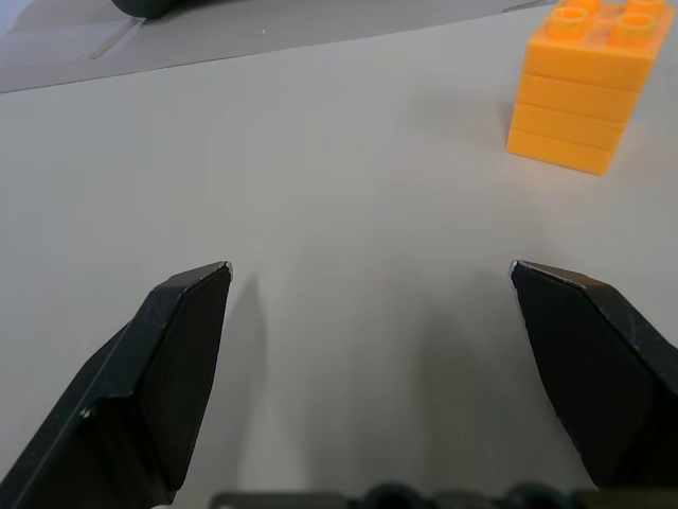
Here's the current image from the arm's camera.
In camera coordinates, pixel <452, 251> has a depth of 12 cm.
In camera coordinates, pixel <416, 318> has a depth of 11 cm.
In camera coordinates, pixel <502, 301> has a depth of 10 cm.
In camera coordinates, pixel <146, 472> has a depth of 6 cm.
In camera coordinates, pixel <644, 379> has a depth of 6 cm.
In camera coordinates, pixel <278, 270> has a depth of 12 cm.
